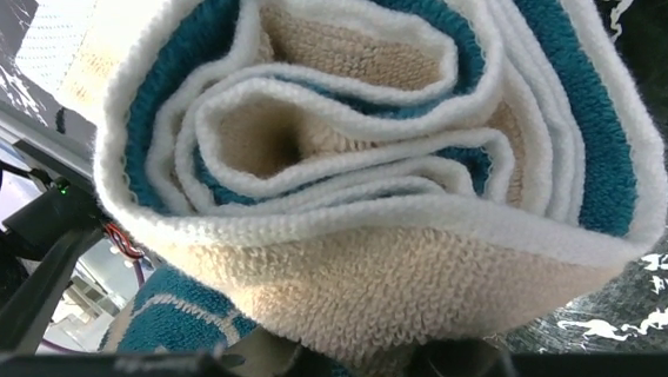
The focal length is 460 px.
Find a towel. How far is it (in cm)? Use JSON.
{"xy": [381, 134], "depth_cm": 7.2}
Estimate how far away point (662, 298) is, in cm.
13.3
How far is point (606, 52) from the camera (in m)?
0.080
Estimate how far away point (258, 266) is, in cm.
7.1
